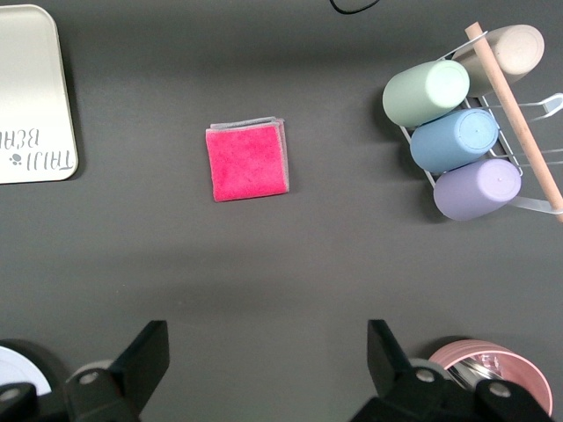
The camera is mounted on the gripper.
Input: How far back from the lens is the spot at (127, 258), in cm? Leave out the unit.
Output: 58.3
Input: How far is the spot at (98, 287) from me, looking through this camera, in cm? Leave out the unit.
Output: 59.3
Input: Need depth of the spot at (465, 316) from the camera. [cm] Leave out the unit.
Output: 58.5
Input: At what distance from the camera does the spot at (293, 349) appear, in cm? Leave out the unit.
Output: 60.2
Input: Please compute the straight-line distance between the spot at (210, 234) and the spot at (157, 143). [cm] Leave out the unit.
Output: 17.0
Input: Find the distance between the spot at (210, 234) and the camera. [cm] Leave out the unit.
Output: 57.3
